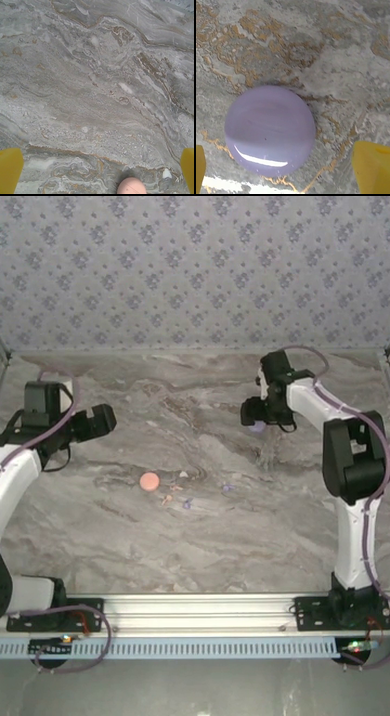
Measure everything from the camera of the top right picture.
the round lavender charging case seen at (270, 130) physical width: 51 mm
